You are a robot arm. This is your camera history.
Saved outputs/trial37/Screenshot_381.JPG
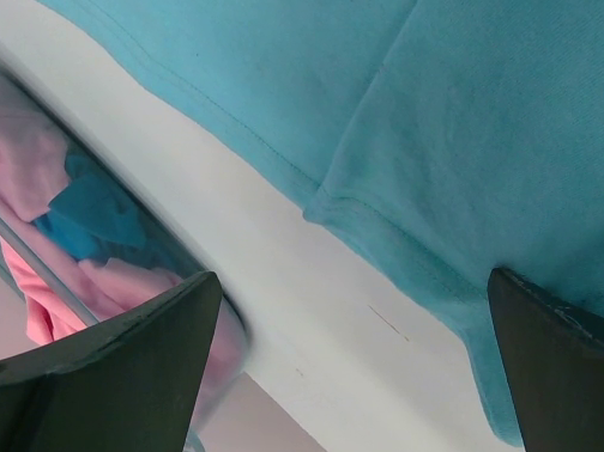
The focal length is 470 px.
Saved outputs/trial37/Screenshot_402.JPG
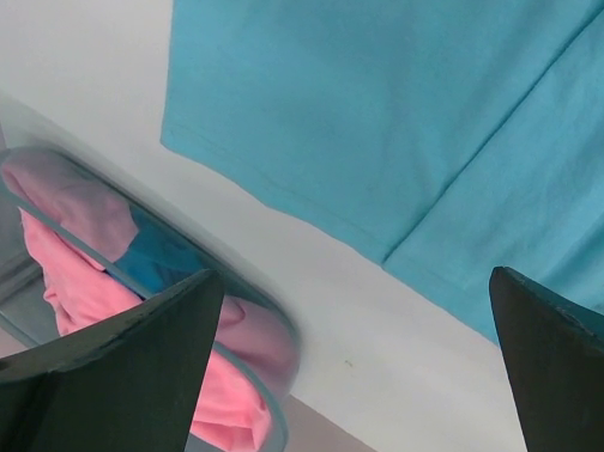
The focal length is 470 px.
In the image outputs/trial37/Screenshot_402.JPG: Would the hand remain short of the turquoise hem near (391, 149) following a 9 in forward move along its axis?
No.

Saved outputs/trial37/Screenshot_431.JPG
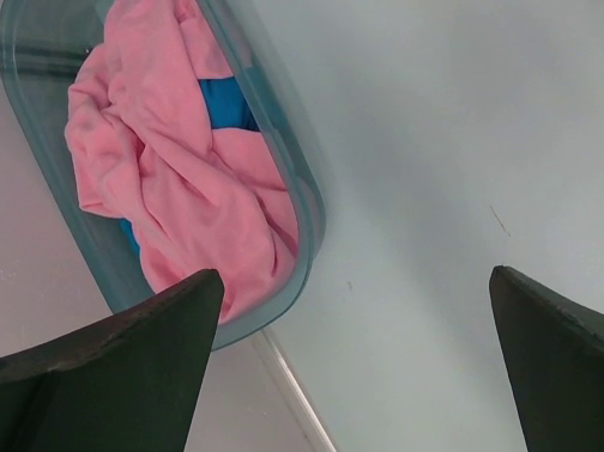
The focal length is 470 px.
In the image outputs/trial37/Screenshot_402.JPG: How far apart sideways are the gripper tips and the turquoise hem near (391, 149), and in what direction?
The left-right offset of the turquoise hem near (391, 149) with respect to the end effector is 0.8 in right.

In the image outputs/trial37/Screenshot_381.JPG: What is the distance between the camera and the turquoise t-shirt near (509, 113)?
Relative to the camera, the turquoise t-shirt near (509, 113) sits at a depth of 4.6 in.

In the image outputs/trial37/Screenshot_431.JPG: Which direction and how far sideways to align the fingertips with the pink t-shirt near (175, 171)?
To be in line with the pink t-shirt near (175, 171), the fingertips should slide 5.5 in left.

